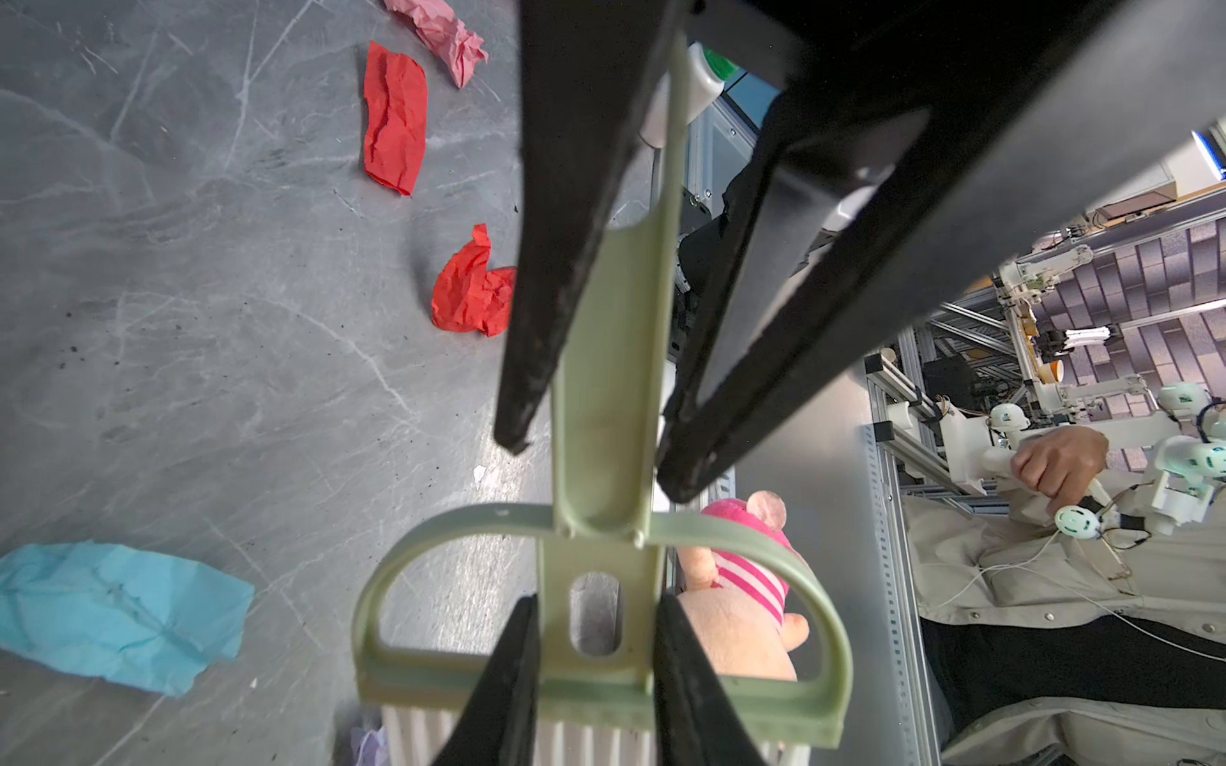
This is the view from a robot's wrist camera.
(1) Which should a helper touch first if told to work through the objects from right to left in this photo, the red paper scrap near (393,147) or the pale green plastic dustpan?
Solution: The pale green plastic dustpan.
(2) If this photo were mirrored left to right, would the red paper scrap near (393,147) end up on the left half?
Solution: No.
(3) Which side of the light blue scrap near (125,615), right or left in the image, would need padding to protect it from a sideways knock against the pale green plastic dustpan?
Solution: Right.
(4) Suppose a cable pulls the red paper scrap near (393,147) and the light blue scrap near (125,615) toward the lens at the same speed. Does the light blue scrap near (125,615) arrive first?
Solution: Yes.
